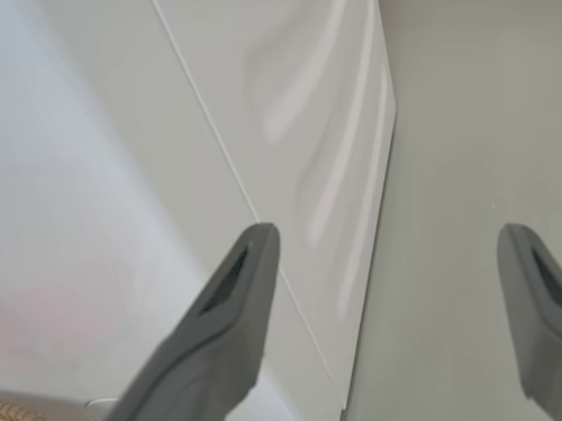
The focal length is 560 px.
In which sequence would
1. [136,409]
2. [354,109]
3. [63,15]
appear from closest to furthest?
[136,409] → [63,15] → [354,109]

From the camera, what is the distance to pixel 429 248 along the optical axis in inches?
22.92

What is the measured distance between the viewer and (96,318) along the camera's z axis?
30.8 cm

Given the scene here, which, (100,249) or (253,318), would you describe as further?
(100,249)

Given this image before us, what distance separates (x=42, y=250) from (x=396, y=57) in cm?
70.5

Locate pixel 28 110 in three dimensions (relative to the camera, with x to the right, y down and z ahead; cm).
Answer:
(-8.2, -3.3, 19.6)

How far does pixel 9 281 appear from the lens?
0.967ft

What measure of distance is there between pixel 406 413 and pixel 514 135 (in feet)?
1.274

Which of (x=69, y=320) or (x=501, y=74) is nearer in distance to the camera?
(x=69, y=320)

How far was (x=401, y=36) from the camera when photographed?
895mm

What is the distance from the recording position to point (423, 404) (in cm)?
47.0

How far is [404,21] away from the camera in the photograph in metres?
0.929

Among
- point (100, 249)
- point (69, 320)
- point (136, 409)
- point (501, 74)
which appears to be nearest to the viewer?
point (136, 409)

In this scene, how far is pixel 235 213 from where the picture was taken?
0.281 metres

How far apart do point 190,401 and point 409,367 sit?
0.459 m

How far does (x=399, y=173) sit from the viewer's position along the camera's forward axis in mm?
671

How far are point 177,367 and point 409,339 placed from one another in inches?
18.50

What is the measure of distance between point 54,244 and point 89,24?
4.35 inches

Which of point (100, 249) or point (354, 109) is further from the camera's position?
point (354, 109)

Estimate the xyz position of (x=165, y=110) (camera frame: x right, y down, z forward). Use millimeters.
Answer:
(-45, -39, 225)

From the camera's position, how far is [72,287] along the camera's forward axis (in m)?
0.287

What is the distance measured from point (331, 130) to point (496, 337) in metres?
0.248

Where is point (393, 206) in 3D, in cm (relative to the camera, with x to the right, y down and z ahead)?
(13.2, -0.5, 63.6)
